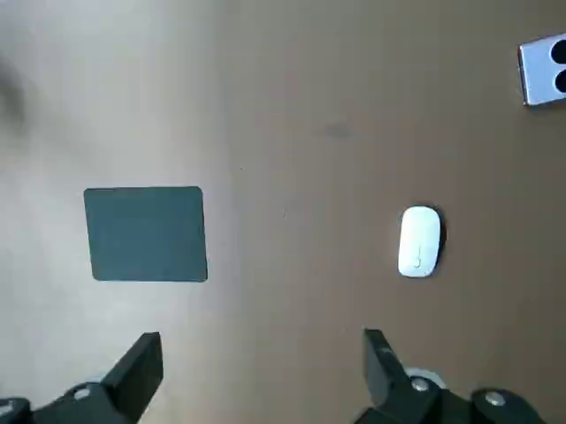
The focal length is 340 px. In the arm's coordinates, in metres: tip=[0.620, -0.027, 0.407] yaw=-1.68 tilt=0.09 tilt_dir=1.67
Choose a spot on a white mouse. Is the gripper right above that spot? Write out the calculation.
White mouse: at (419, 245)
Where the gripper would land: (302, 213)
Offset right in the image ≈ 0.179 m
Offset up in the image ≈ -0.046 m
Image right, in the arm's axes = (cos(yaw), sin(yaw)) = (cos(-1.68), sin(-1.68)) = (-0.109, -0.994)
Image up, in the arm's axes = (-sin(yaw), cos(yaw)) = (0.994, -0.109)
Move = offset right × image right + offset up × image up = 0.179 × (-0.109, -0.994) + (-0.046) × (0.994, -0.109) = (-0.065, -0.173) m
Goal = tip + move = (0.620, -0.027) + (-0.065, -0.173) = (0.555, -0.200) m
Length of the move = √((-0.065)² + (-0.173)²) = 0.185 m
Lined up (within 0.02 m)? 0.185 ≥ 0.02, so no
